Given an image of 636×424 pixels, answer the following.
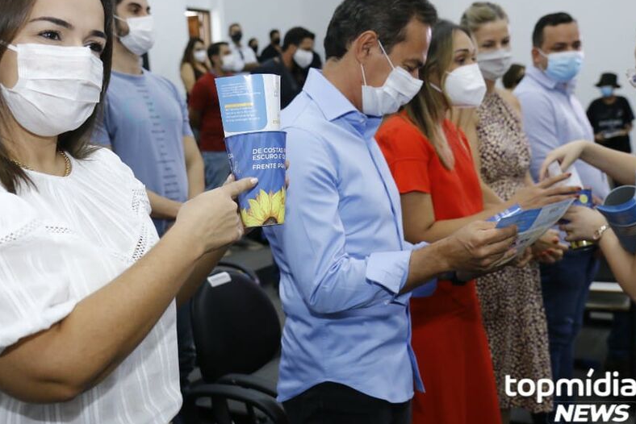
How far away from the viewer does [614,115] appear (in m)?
6.56

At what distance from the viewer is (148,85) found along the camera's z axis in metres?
2.75

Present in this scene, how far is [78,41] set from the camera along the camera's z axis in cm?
103

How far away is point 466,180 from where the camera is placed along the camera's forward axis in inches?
85.3

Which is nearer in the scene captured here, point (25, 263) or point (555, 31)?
point (25, 263)

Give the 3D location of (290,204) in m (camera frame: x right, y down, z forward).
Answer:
(-0.06, -0.02, 1.43)

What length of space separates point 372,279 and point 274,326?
3.89 feet

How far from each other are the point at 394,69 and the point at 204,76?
426 centimetres

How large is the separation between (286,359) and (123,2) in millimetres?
2032

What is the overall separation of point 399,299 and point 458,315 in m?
0.55

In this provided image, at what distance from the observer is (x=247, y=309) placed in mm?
2425

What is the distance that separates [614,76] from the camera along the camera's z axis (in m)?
7.11

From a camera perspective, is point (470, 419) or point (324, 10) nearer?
point (470, 419)

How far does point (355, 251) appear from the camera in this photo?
152 cm

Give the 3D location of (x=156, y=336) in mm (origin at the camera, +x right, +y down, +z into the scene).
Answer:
(-279, 215, 1086)

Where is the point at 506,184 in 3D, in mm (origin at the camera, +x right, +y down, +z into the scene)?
(779, -112, 2639)

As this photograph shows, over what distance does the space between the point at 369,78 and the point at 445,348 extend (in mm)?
877

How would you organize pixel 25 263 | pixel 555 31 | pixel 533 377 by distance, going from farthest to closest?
1. pixel 555 31
2. pixel 533 377
3. pixel 25 263

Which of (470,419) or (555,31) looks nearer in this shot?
(470,419)

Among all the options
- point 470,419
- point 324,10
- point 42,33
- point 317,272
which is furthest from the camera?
point 324,10

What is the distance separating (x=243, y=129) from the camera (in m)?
1.04

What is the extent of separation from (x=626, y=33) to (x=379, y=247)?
8.61 m

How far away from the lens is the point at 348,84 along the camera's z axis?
5.45 feet
